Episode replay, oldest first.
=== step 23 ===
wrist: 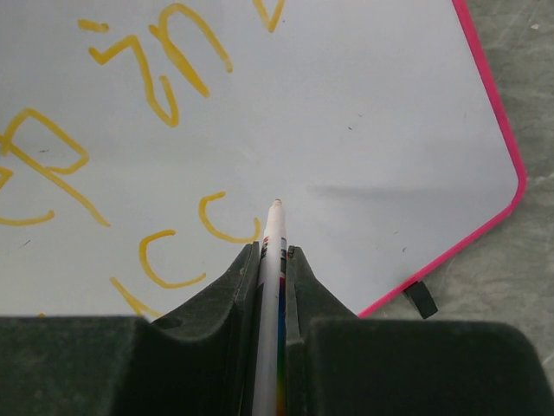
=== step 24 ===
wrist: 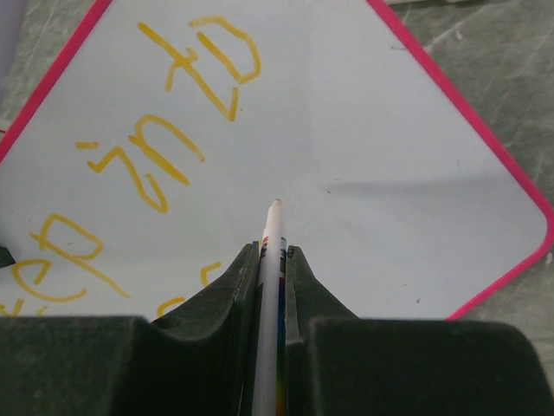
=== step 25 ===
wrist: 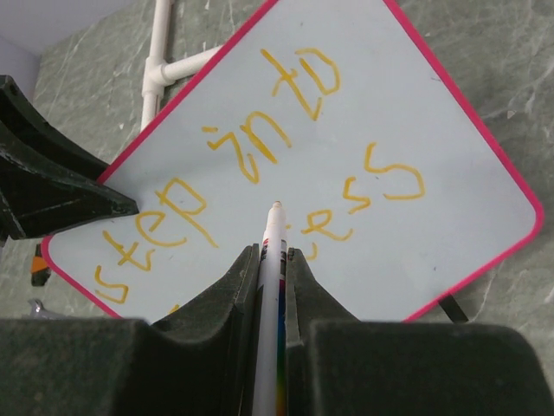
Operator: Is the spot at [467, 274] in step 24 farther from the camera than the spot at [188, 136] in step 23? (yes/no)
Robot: Yes
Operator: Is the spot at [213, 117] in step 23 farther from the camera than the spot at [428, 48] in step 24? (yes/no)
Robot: No
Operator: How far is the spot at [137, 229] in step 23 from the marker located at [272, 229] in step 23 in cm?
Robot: 9.7
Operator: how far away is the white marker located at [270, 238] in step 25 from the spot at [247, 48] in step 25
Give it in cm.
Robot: 17.5
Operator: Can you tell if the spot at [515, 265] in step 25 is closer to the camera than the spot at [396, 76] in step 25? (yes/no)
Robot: No
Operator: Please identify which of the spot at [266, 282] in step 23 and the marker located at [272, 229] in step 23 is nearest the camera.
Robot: spot at [266, 282] in step 23
